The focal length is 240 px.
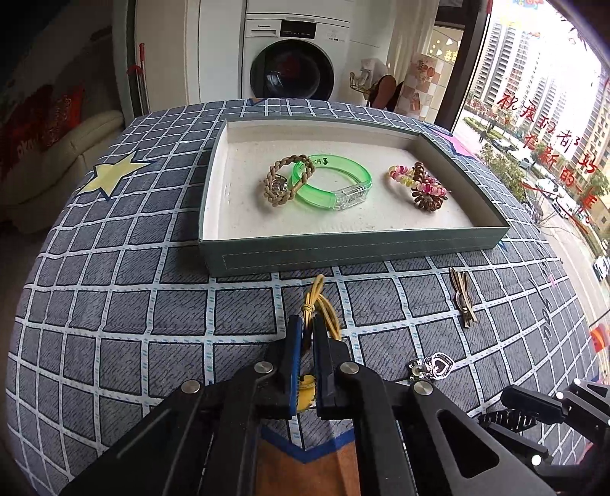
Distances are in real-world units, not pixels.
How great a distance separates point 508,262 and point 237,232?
0.29 meters

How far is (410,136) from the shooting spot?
30.2 cm

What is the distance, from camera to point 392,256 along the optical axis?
17.2 cm

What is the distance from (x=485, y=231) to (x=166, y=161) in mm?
362

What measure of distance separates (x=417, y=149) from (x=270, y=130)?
22.4 cm

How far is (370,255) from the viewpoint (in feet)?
0.53

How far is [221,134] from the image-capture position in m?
0.22

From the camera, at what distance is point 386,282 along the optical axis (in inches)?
6.37

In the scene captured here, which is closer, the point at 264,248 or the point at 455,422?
the point at 455,422

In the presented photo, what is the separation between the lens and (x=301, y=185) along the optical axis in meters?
0.19

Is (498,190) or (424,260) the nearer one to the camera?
(424,260)

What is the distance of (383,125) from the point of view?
0.940ft

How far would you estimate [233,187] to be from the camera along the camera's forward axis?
0.684ft

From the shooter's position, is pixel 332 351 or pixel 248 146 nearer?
pixel 332 351

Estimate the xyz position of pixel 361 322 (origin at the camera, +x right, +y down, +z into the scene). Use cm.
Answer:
(3.4, 3.9, 14.3)

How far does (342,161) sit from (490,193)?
27.5 cm

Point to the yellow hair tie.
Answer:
[324, 305]

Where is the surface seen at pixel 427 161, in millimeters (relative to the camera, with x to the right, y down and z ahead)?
(179, -147, 295)
